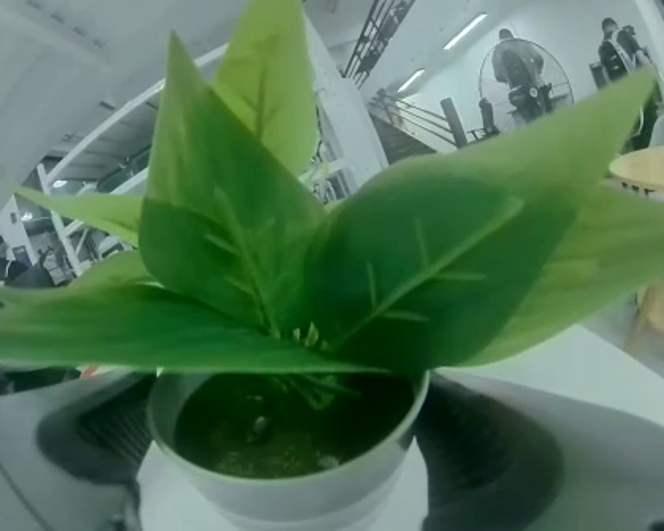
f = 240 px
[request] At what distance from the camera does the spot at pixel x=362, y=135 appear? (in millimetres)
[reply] 1485
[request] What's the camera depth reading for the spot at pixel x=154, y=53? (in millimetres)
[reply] 1248
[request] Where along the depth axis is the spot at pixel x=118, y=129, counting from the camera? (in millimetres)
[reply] 958
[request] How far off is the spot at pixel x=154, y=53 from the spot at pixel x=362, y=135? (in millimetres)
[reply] 1936
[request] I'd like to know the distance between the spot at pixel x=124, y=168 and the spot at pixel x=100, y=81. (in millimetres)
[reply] 1219
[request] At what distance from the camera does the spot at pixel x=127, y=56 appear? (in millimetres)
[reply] 1096
